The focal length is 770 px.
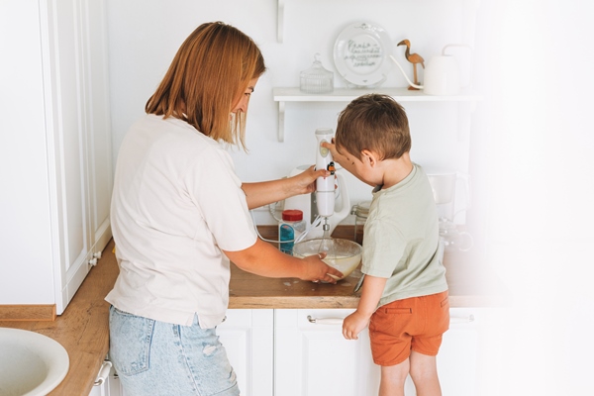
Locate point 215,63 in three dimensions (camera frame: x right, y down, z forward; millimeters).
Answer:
(-178, -293, 1687)

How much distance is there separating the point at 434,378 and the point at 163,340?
0.77m

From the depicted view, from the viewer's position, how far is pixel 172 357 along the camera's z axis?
1.71 metres

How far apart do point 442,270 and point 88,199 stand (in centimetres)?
99

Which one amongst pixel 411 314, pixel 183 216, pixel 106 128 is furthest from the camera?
pixel 106 128

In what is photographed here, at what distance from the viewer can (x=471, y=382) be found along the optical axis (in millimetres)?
2188

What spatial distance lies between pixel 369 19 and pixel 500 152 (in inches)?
24.1

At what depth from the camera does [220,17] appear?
2.46 m

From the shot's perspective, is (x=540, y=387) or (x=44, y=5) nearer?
(x=44, y=5)

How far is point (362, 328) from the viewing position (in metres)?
1.97

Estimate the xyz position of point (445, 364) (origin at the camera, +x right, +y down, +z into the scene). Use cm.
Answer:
(42, 47, 217)

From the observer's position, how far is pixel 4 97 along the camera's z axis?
174 centimetres

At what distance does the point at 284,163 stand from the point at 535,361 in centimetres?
107

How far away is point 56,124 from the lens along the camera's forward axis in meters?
1.82

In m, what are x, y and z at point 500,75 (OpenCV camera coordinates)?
(0.66, -0.39, 2.49)

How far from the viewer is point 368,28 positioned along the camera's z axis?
8.06 feet

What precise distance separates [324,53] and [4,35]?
1.08 metres

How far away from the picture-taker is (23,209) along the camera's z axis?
181 centimetres

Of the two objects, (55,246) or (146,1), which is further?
(146,1)

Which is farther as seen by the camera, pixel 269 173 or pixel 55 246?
pixel 269 173

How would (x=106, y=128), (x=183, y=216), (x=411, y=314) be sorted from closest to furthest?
(x=183, y=216)
(x=411, y=314)
(x=106, y=128)

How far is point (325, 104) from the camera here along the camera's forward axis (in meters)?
2.53

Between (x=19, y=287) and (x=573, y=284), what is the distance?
1837mm
